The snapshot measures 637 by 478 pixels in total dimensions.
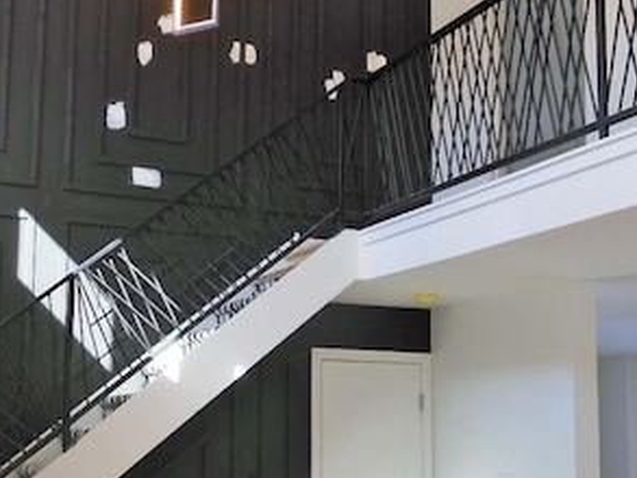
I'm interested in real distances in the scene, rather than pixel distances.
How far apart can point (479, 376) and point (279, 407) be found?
1.42 meters

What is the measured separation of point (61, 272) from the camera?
628 cm

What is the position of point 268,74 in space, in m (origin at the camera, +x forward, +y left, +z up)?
(7.25, 0.37, 1.20)

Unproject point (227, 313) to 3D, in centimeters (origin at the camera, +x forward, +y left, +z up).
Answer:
(634, 60, -50)

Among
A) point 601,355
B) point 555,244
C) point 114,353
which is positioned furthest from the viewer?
point 601,355

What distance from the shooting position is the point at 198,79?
7015 mm

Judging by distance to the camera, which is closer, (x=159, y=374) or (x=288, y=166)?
(x=159, y=374)

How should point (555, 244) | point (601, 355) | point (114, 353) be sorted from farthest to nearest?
point (601, 355) > point (114, 353) > point (555, 244)

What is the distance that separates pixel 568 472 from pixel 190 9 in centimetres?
370

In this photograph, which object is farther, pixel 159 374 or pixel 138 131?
pixel 138 131

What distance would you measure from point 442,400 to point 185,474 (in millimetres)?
1952

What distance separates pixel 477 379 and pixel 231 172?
89.4 inches

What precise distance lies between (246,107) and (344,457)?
8.62 ft

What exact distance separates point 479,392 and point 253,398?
157 cm

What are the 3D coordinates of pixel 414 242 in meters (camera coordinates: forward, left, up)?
(5.45, -0.54, -0.02)

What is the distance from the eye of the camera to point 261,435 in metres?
6.63

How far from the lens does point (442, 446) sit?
273 inches

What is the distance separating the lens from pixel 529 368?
242 inches

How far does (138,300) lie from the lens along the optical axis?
6441 millimetres

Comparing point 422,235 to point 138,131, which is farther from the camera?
point 138,131

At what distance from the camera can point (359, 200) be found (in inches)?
283

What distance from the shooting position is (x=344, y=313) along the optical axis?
703 centimetres

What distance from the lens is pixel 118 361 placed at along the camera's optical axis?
6253 millimetres
